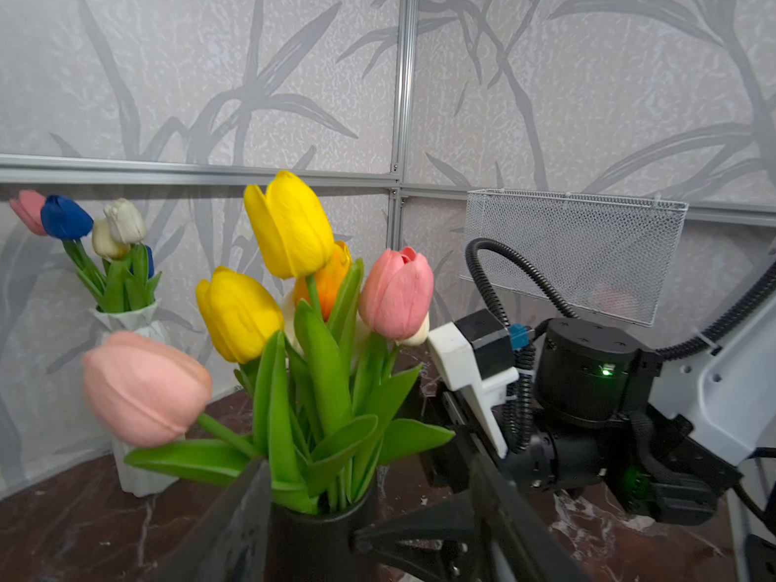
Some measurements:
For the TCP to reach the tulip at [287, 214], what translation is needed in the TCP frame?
Left: 3.6 cm, up: 4.6 cm and forward: 8.9 cm
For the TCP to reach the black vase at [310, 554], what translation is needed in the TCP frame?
Left: 3.4 cm, down: 13.2 cm and forward: 4.7 cm
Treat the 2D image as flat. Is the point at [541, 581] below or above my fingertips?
Below
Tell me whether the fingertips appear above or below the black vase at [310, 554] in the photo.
Above
